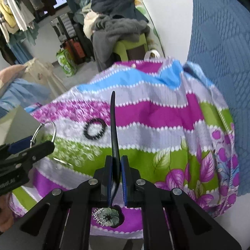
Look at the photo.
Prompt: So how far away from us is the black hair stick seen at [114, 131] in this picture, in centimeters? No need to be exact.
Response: 14

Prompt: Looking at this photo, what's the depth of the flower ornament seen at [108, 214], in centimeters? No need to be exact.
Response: 9

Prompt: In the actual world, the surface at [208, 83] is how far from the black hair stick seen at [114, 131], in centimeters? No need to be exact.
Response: 21

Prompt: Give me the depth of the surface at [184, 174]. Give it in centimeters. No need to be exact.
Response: 16

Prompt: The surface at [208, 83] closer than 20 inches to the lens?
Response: yes

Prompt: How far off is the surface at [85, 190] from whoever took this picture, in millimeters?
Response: 67

